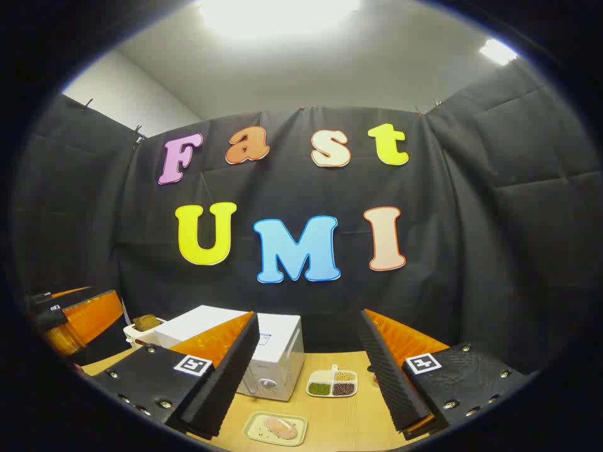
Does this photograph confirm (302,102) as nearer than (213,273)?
No

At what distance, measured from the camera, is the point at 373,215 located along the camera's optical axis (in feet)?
2.628

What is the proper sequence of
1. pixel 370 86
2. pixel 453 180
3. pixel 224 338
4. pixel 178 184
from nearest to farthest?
pixel 224 338 < pixel 453 180 < pixel 178 184 < pixel 370 86

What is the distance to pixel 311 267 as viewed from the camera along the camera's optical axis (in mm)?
796

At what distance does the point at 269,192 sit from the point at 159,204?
1.910ft

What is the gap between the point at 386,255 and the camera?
2.540 feet

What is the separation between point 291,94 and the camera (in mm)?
1814

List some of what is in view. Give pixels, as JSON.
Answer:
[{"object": "food", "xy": [281, 427]}, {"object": "table", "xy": [338, 420]}]

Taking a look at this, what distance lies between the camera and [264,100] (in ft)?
6.314

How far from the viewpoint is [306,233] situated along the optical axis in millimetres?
814

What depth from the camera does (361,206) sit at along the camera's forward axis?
816 mm

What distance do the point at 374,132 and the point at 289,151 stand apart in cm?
44.6

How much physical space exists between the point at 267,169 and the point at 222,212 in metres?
0.291

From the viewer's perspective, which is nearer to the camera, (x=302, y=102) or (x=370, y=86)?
(x=370, y=86)

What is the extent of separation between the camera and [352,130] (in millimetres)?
878

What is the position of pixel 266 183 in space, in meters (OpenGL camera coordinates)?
(-0.153, 0.210, -0.848)

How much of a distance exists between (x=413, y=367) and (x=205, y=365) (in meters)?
0.095

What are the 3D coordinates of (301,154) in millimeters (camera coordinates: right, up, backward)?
(0, 374, -864)
